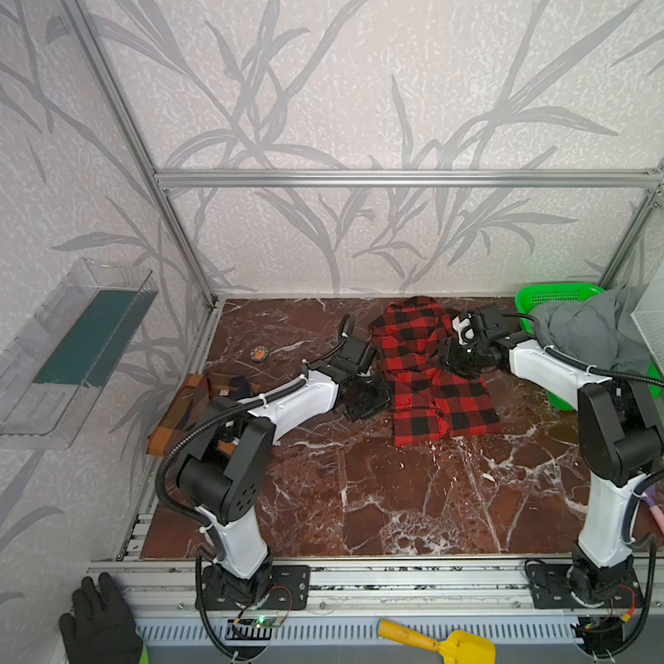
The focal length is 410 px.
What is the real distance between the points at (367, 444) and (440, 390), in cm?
21.5
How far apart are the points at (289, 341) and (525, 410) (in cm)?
65.4
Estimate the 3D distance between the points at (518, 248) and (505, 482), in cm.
64.5
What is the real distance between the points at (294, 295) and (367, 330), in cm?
28.7
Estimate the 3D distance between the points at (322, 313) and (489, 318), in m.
0.575
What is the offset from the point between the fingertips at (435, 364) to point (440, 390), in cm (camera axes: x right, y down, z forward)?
1.1, 6.4, 0.2
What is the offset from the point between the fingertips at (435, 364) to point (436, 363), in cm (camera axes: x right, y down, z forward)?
-0.8, -0.8, -7.8
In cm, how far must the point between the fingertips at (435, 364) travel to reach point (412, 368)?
8.1
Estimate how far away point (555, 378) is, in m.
0.624
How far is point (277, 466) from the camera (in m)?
0.911
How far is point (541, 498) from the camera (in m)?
0.870
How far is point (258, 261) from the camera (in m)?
1.193
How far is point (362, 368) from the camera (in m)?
0.775
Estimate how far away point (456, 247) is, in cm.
116.6
